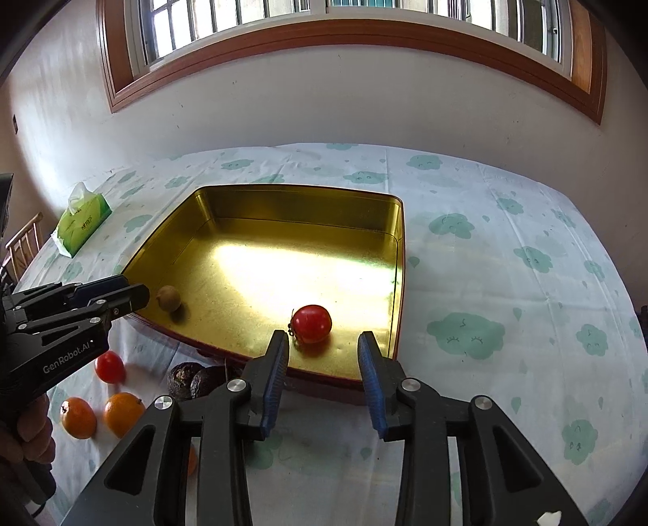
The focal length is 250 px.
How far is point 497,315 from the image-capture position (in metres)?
0.183

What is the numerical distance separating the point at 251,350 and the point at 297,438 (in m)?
0.076

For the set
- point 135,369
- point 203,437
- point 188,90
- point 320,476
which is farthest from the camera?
point 188,90

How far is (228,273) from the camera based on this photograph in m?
0.233

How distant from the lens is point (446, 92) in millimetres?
386

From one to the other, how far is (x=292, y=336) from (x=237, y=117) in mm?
612

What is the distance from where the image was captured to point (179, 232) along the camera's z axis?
24.8 cm

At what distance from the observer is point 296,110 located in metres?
0.502

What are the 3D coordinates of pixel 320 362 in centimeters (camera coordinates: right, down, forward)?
(-0.2, 6.3, 17.2)

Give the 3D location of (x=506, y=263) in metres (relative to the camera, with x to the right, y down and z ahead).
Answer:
(0.204, -0.012, 0.223)

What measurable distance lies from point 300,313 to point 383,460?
0.116 meters

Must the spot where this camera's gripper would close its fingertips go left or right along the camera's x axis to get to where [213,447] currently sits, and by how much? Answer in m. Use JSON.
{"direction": "left", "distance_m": 0.028}

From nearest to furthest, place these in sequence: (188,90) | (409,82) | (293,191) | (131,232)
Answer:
(293,191), (131,232), (409,82), (188,90)

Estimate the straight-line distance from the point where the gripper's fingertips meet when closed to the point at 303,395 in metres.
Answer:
0.055

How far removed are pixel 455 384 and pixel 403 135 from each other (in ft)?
1.761

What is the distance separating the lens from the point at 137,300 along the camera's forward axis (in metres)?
0.146

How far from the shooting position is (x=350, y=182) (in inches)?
13.38

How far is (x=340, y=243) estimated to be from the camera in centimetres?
25.2

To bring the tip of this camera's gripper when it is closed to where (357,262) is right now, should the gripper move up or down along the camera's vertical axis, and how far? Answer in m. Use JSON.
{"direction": "up", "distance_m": 0.048}

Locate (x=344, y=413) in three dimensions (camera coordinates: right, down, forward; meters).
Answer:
(0.014, 0.092, 0.146)

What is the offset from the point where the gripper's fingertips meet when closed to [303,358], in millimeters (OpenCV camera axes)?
(-15, 25, 45)

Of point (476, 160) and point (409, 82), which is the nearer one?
point (409, 82)

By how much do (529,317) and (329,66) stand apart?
0.580m

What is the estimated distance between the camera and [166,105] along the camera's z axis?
20.23 inches

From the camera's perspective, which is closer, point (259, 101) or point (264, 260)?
point (264, 260)

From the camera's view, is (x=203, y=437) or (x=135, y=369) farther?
(x=135, y=369)

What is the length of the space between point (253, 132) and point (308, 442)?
66.7 centimetres
